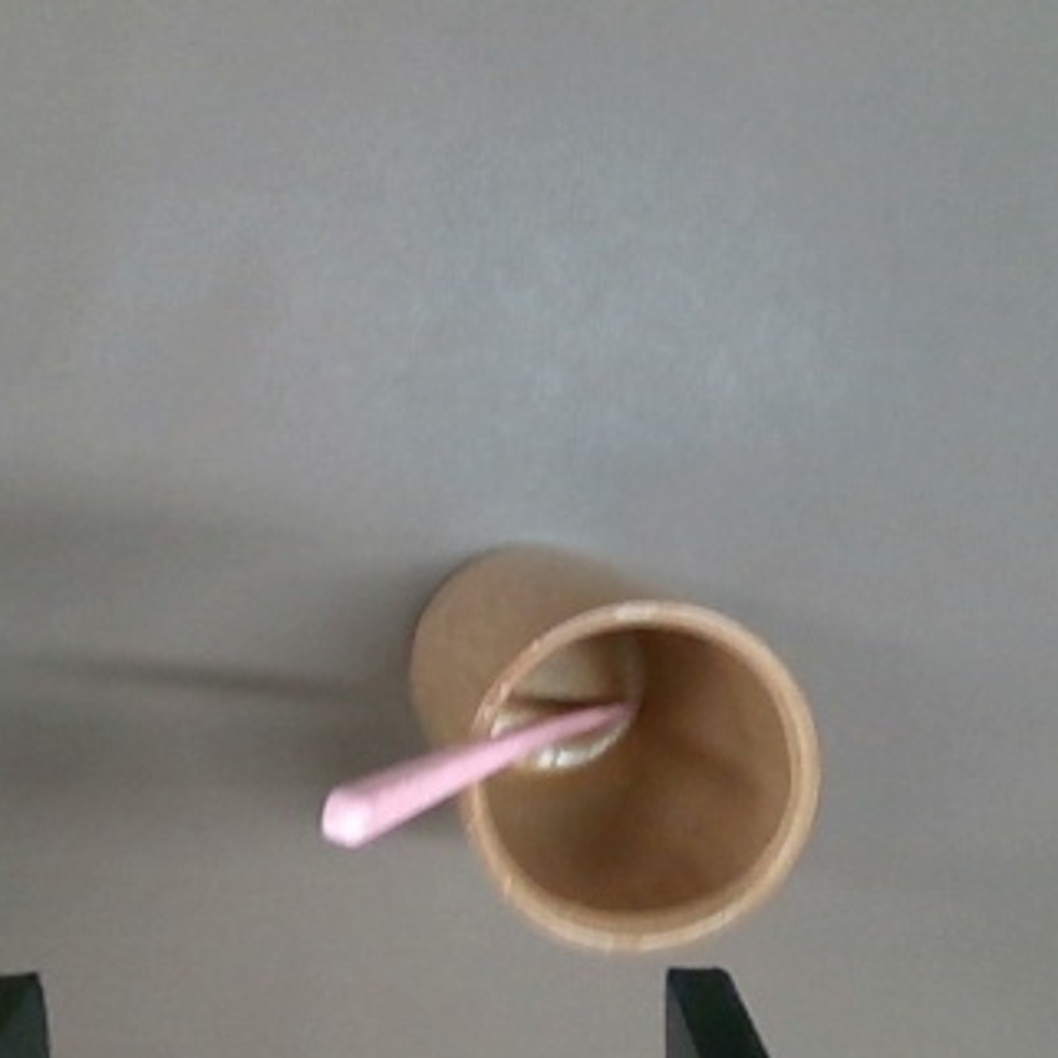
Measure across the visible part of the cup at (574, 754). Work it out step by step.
Physical size ≈ 7.4 cm
Opposite edges: (463, 803), (780, 665)
Apparent size = √((780 - 463)² + (803 - 665)²) = 346 px
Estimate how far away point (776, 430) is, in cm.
39.3
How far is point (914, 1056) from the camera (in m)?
0.43
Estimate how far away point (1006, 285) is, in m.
0.40
